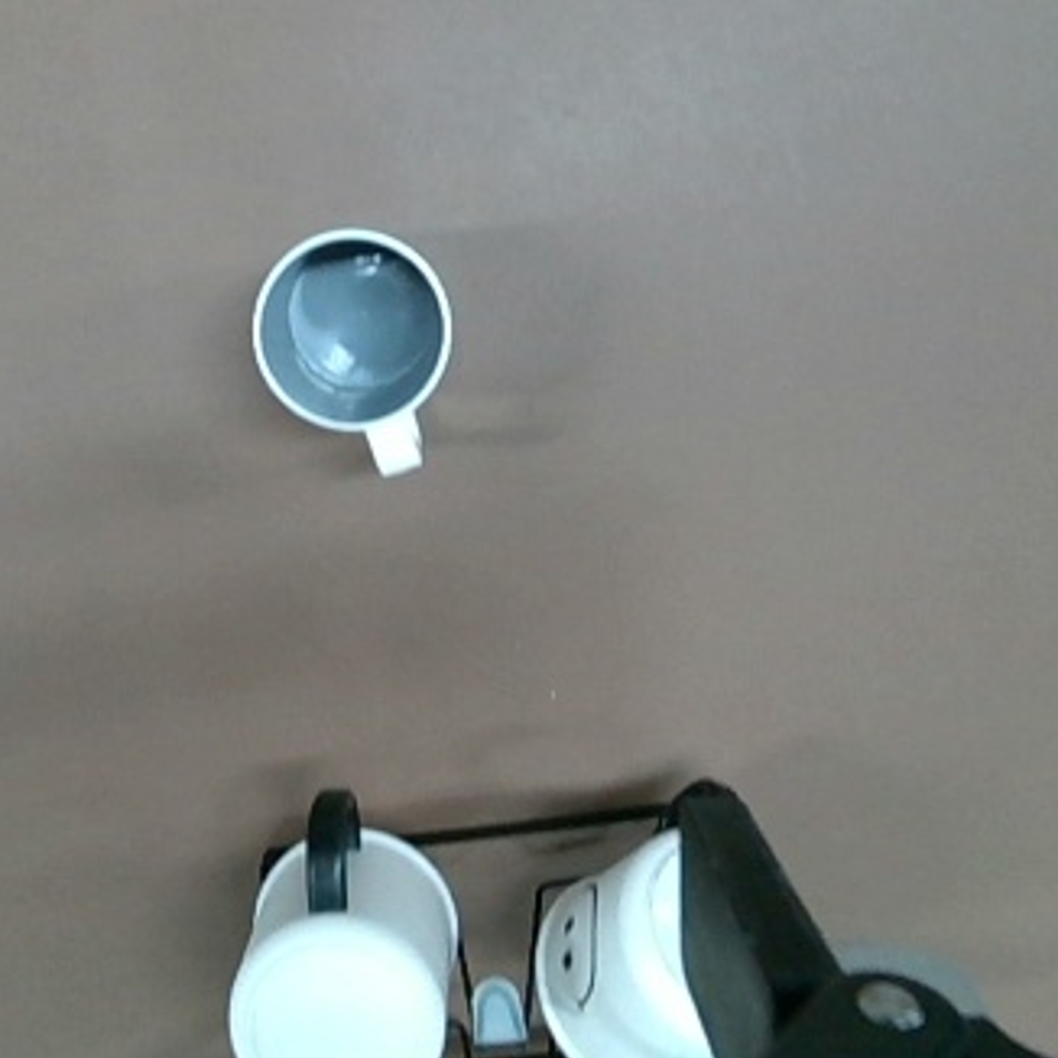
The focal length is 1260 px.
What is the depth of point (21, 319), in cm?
61.4
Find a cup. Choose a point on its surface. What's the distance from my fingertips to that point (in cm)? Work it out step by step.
Where the fingertips would meet: at (311, 826), depth ≈ 16.4 cm
Cup: at (339, 1004), depth ≈ 48.6 cm
Forward = object depth - fingertip depth = 48.6 - 16.4 = 32.2 cm
Right of the fingertips ≈ -1.1 cm
Down from the fingertips ≈ 18.8 cm
Distance = sqrt(forward^2 + right^2 + down^2) = sqrt(32.2^2 + (-1.1)^2 + 18.8^2) = 37.3 cm
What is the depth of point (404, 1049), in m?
0.487
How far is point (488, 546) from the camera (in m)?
0.617
